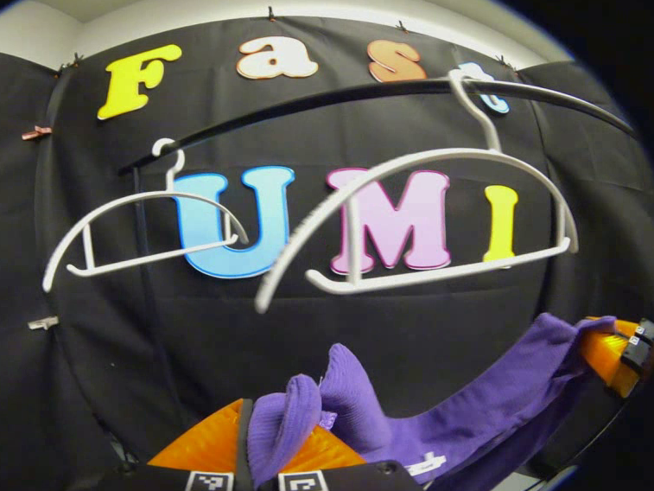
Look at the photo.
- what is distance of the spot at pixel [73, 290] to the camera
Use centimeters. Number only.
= 58.5
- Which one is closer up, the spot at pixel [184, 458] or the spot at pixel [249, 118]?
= spot at pixel [184, 458]
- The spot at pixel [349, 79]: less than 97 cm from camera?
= Yep.
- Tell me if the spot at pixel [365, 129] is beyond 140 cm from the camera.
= Nope.
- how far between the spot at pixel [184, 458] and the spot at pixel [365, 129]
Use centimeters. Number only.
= 80.4
